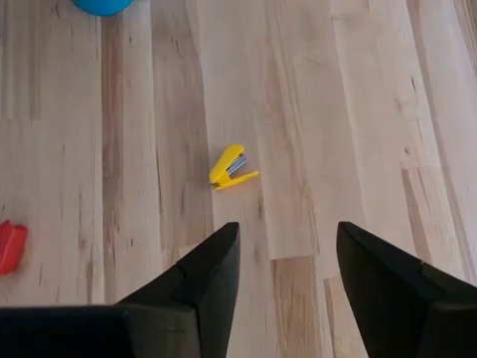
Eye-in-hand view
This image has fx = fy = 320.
Give the distance from the end effector fingertips to the yellow stapler at (x=233, y=167). Answer: approx. 16.8 cm
